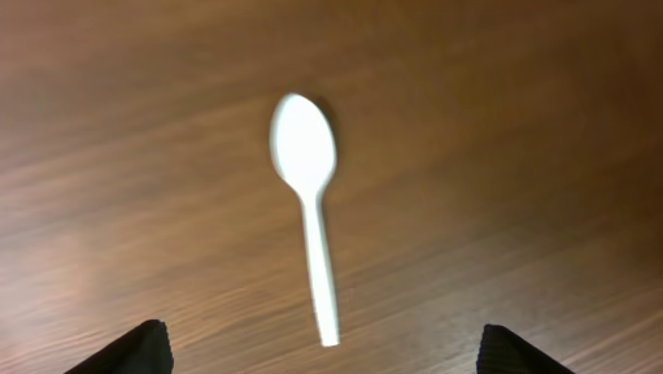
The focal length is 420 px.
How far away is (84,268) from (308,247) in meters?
0.145

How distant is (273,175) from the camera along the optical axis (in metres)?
0.285

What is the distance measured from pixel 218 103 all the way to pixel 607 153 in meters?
0.290

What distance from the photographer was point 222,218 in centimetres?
28.0

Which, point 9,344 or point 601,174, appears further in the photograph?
point 601,174

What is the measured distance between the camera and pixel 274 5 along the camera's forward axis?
28.8 cm

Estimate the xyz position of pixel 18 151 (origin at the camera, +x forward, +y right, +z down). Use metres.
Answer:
(0.263, -0.200, -0.023)

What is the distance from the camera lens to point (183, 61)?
0.915 feet

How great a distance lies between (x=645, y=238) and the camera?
324mm

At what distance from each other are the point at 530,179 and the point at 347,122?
142 mm

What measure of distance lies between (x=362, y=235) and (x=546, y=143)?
0.155 meters

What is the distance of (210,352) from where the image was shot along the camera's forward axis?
0.907 feet

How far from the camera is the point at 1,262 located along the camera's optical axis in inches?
10.22

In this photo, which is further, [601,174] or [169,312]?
[601,174]

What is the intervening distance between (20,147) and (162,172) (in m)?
0.090

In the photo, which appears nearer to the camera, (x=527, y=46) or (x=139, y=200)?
(x=139, y=200)

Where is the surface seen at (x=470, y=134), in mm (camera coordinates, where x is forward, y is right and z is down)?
(306, 100, -38)

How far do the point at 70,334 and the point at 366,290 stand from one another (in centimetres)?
19.5

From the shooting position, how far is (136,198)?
0.893 feet

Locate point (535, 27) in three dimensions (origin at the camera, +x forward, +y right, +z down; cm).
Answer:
(31.6, 15.2, -11.9)

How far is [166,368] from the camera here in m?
0.094
